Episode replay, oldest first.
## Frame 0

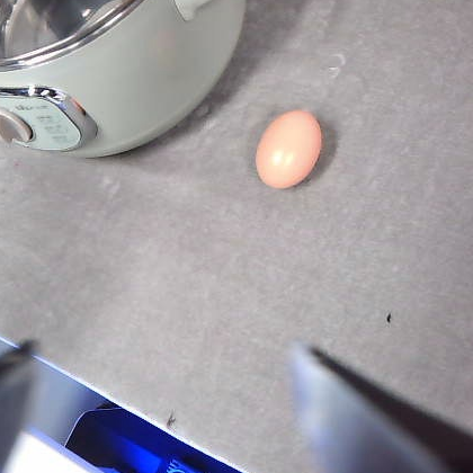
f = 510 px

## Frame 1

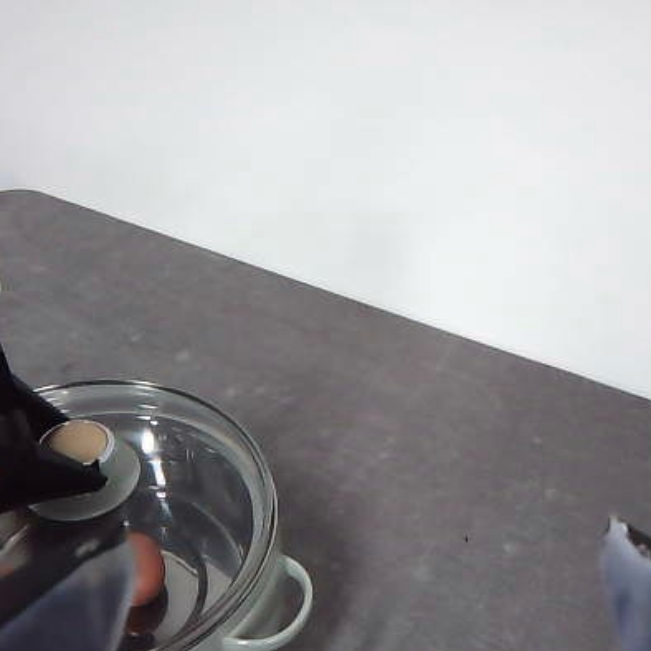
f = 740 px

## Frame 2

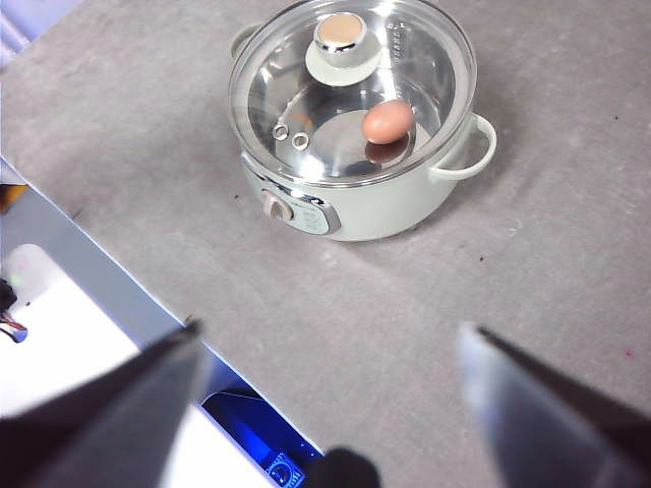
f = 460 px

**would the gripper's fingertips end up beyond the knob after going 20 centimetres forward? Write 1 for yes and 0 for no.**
0

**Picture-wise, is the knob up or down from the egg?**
down

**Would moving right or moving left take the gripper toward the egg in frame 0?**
right

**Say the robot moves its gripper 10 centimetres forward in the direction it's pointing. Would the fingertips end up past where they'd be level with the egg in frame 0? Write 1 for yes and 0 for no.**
0

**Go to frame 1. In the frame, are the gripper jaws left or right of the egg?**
right

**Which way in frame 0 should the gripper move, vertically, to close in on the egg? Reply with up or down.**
up

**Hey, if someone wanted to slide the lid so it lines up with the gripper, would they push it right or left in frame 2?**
right

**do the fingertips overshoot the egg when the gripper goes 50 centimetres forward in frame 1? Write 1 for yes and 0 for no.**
1

